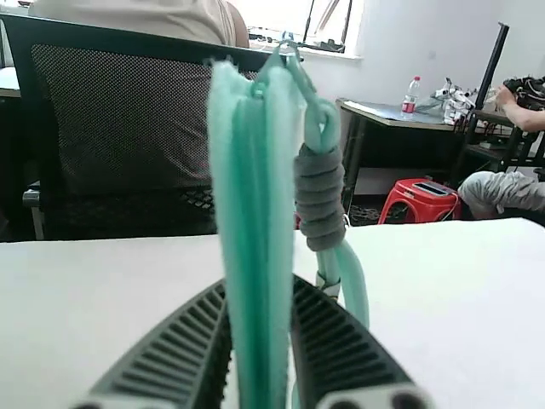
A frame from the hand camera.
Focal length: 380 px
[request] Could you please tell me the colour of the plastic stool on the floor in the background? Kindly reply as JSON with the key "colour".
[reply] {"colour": "red"}
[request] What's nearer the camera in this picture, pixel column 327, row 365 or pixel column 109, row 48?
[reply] pixel column 327, row 365
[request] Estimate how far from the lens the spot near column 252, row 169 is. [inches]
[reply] approx. 3.8 inches
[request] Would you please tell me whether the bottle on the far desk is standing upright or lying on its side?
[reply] The bottle is standing upright.
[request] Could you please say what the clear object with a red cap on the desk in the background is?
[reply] It is a plastic drinks bottle.
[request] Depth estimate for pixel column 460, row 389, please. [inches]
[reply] approx. 12.3 inches
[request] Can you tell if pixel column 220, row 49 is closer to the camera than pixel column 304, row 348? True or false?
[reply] false
